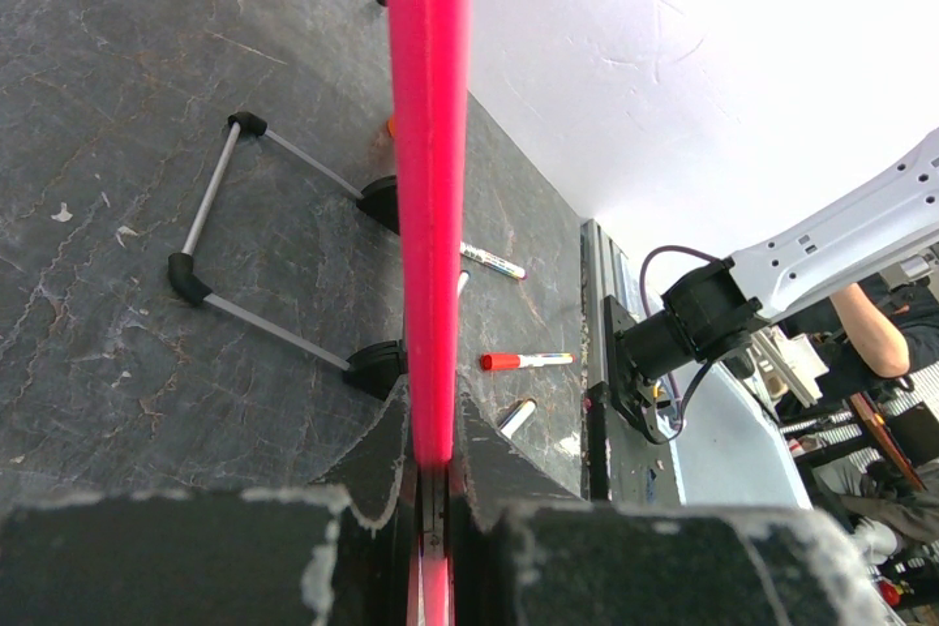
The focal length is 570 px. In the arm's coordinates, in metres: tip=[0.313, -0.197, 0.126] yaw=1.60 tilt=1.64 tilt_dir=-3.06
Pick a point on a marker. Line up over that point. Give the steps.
Marker: at (477, 253)
Going straight down, the gripper lands at: (225, 534)
Error right in the image ~ 0.154 m
Error up in the image ~ 0.292 m
Image right, in the arm's axes = (cos(yaw), sin(yaw)) = (cos(1.60), sin(1.60)) = (-0.029, 1.000)
Image up, in the arm's axes = (-sin(yaw), cos(yaw)) = (-1.000, -0.029)
Move = error right * image right + error up * image up = 0.154 * (-0.029, 1.000) + 0.292 * (-1.000, -0.029) = (-0.296, 0.146) m
Target = tip + move = (0.313, -0.197) + (-0.296, 0.146) = (0.017, -0.051) m
Distance to move = sqrt((-0.296)**2 + 0.146**2) = 0.330 m
Lined up already (within 0.02 m)? 0.330 >= 0.02, so no
